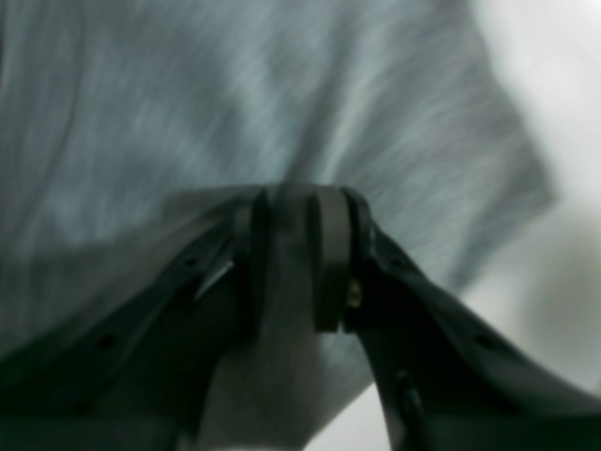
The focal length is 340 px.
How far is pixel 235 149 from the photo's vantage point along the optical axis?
0.12 metres

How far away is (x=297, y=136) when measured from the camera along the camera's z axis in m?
0.12

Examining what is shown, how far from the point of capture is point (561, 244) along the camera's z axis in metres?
0.19

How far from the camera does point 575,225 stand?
0.19m
